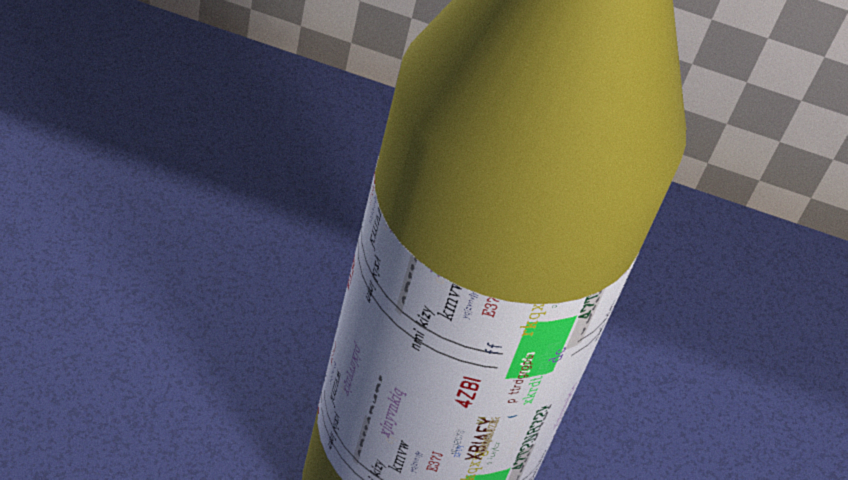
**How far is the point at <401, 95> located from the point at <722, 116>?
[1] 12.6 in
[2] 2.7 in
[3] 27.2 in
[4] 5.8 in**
[1] 12.6 in

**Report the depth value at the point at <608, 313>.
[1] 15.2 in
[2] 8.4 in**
[1] 15.2 in

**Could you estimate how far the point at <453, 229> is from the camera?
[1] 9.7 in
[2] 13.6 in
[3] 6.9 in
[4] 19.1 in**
[2] 13.6 in

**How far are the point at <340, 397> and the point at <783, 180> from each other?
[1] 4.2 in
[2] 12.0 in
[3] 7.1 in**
[2] 12.0 in

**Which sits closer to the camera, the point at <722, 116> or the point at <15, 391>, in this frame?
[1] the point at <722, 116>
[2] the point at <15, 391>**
[2] the point at <15, 391>

